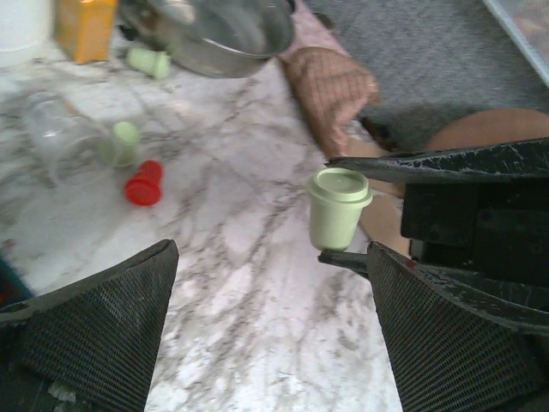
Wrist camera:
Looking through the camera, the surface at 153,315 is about 0.122 m away.
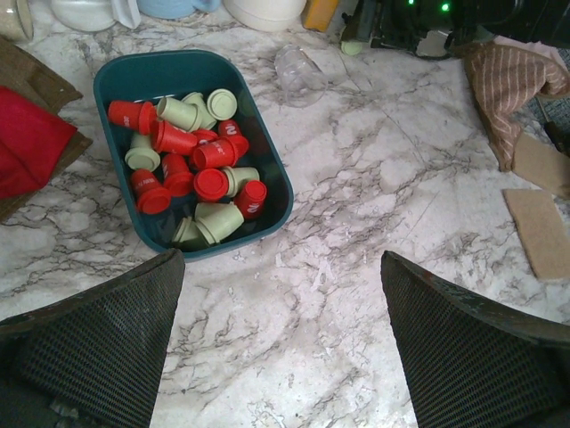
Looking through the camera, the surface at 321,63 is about 0.558 m away.
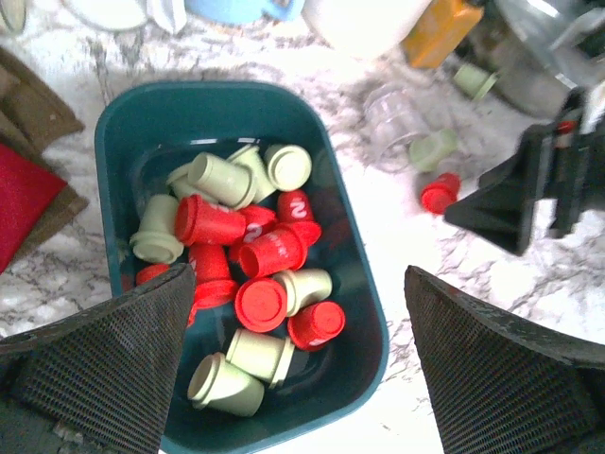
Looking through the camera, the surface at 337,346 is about 0.291 m away.
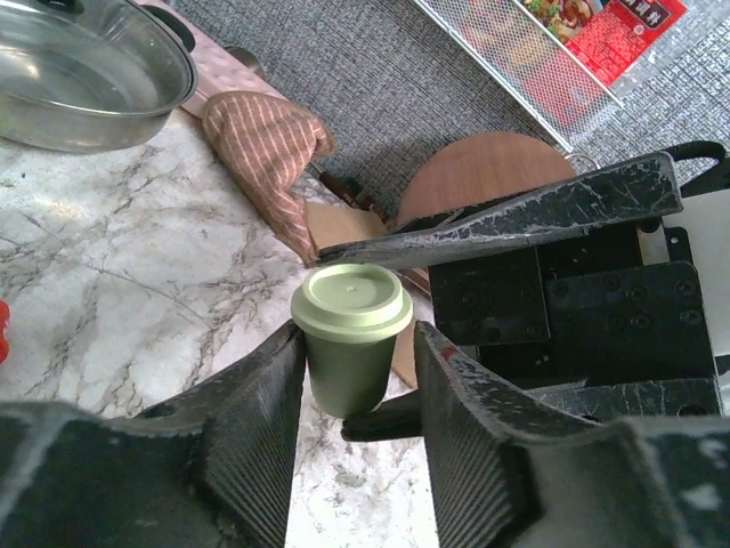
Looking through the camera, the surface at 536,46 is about 0.547 m away.
